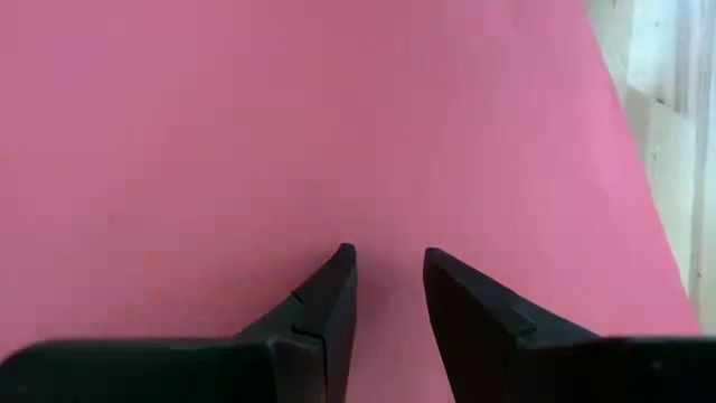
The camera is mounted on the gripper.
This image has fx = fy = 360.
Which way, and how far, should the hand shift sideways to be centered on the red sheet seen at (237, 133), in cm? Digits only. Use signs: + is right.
-4.6
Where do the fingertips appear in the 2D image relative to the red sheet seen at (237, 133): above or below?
below
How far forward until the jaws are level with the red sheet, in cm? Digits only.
0.9
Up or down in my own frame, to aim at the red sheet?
up
